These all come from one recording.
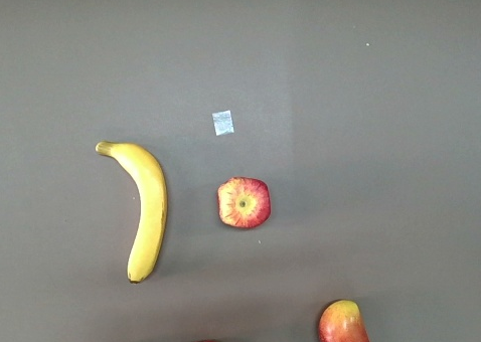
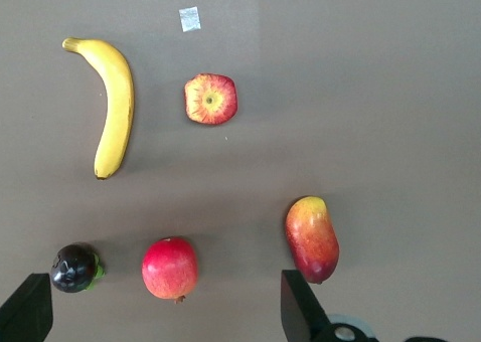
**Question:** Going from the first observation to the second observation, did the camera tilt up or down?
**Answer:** down

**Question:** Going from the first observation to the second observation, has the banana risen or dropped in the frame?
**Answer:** risen

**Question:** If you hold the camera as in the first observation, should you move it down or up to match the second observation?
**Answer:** down

